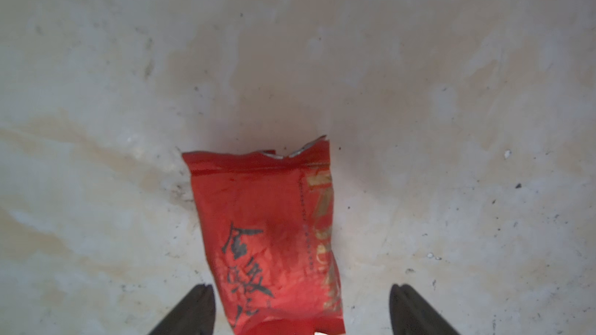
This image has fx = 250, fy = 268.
Reaching the lone red sachet at x=269, y=243 means the fingers travel 10 millimetres to the left, 16 millimetres up and 7 millimetres forward.
